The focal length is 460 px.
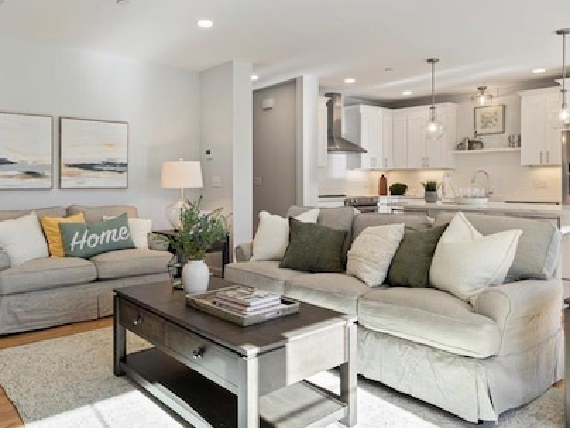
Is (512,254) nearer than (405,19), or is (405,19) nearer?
(512,254)

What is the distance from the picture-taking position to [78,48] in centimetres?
461

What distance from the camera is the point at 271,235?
12.4 ft

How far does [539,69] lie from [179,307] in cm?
569

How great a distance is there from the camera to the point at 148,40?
14.3 feet

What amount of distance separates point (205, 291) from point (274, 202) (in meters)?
3.94

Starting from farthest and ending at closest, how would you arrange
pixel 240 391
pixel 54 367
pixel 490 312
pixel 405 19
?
pixel 405 19
pixel 54 367
pixel 490 312
pixel 240 391

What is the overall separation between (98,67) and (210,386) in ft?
12.6

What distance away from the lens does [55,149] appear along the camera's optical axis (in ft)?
15.0

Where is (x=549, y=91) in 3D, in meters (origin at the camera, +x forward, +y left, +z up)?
(6.25, -3.44, 1.62)

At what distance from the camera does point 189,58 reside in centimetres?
505

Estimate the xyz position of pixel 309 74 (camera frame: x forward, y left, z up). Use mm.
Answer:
(5924, -310, 1814)

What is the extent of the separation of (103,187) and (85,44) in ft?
4.92

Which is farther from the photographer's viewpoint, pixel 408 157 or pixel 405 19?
pixel 408 157

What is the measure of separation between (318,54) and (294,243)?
2.49 m

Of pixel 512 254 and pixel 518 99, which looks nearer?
pixel 512 254

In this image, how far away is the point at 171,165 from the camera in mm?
4864

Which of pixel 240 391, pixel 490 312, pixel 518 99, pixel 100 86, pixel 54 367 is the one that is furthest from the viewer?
pixel 518 99

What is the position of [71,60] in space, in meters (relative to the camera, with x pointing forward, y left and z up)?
(4.62, 2.25, 1.62)

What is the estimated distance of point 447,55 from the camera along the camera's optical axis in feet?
17.1

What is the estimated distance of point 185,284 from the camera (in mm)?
2641

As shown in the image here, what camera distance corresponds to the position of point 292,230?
3632 mm

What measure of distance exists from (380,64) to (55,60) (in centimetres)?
365
